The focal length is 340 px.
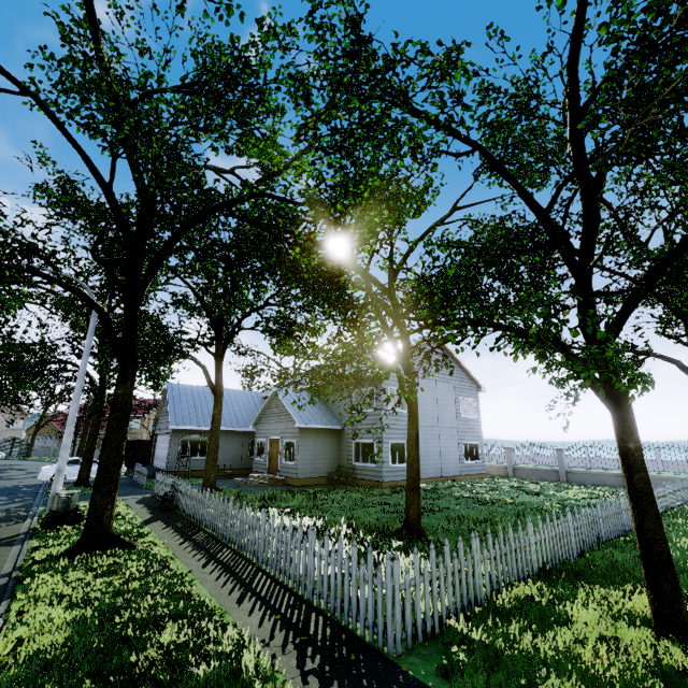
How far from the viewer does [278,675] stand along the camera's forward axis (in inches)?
161

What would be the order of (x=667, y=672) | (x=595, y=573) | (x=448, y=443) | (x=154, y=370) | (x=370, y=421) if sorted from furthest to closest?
(x=448, y=443), (x=370, y=421), (x=154, y=370), (x=595, y=573), (x=667, y=672)

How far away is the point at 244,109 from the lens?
9.59 metres

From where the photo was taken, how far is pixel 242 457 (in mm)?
25828

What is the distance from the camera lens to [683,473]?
34.6 metres

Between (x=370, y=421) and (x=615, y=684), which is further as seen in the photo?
(x=370, y=421)

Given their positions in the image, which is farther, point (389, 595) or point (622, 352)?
point (622, 352)

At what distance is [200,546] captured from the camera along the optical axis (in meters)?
8.75

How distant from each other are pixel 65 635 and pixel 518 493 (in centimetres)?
1738

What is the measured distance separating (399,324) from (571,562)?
7446 mm

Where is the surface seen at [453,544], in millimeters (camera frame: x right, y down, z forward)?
(2649, 4867, 8352)

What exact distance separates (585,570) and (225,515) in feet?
28.5

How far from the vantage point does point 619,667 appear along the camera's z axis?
4062 mm

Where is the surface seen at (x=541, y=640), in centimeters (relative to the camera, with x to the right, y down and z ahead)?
(264, 397, 461)

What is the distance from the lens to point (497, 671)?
405 centimetres

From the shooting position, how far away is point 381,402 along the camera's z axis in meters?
19.4

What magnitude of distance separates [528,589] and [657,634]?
1.86m

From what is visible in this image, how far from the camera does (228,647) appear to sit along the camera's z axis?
4.58 meters

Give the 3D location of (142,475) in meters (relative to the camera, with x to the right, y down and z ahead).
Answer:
(-11.45, 7.48, 19.55)

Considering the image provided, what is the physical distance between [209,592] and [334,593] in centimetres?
240

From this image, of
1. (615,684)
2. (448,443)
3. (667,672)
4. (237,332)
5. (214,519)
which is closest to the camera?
(615,684)

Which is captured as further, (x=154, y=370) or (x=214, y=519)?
(x=154, y=370)

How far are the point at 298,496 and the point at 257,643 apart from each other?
10.8 meters
